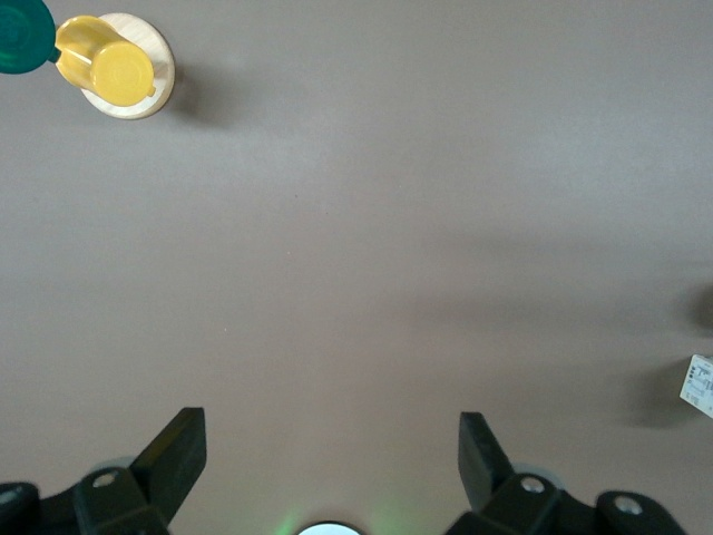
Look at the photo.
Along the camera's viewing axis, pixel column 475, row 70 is 22.5 in out.
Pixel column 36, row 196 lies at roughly 24.4 in from the camera.
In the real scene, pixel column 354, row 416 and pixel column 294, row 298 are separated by 8.3 in, point to point.
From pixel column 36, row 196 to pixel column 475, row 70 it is 25.4 in.
